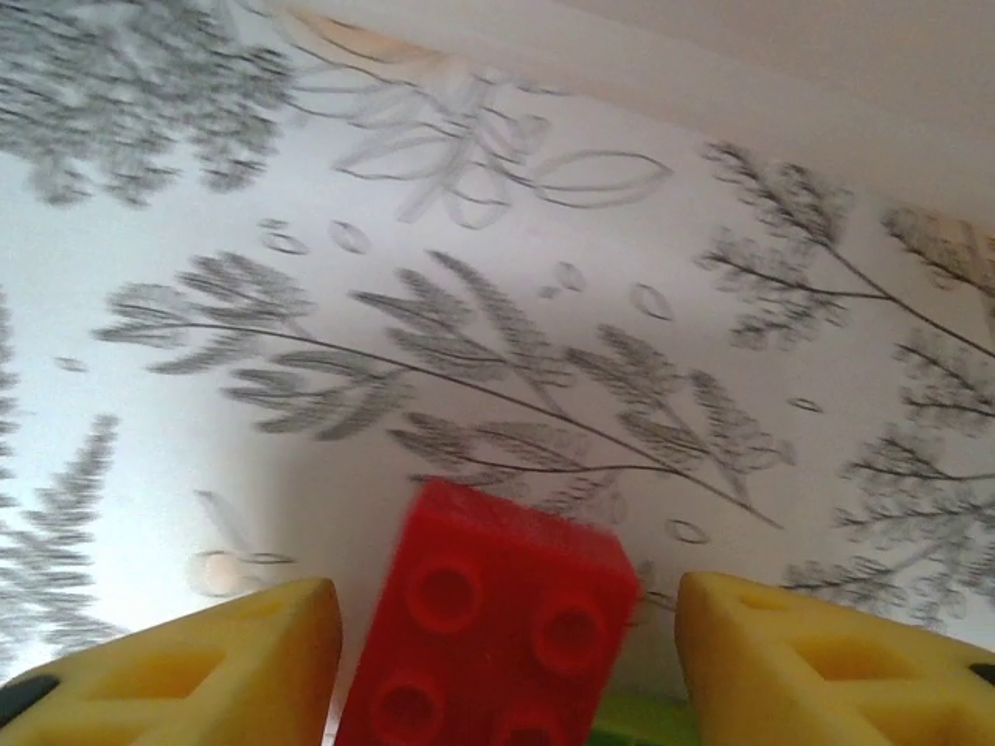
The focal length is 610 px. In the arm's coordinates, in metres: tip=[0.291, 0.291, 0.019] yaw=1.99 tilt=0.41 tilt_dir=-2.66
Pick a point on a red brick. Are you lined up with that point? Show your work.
Red brick: pixel (490, 623)
Going straight down, the gripper lands at: (509, 603)
Error right in the picture ≈ -0.002 m
Error up in the picture ≈ 0.004 m
Picture right, in the arm's axes = (cos(yaw), sin(yaw)) = (cos(1.99), sin(1.99)) = (-0.407, 0.913)
Picture up, in the arm's axes = (-sin(yaw), cos(yaw)) = (-0.913, -0.407)
Move = error right × picture right + error up × picture up = -0.002 × (-0.407, 0.913) + 0.004 × (-0.913, -0.407) = (-0.003, -0.003) m
Target = tip + move = (0.291, 0.291) + (-0.003, -0.003) = (0.288, 0.288) m
Distance to move = √((-0.003)² + (-0.003)²) = 0.004 m
Lined up (within 0.02 m)? 0.004 < 0.02, so yes
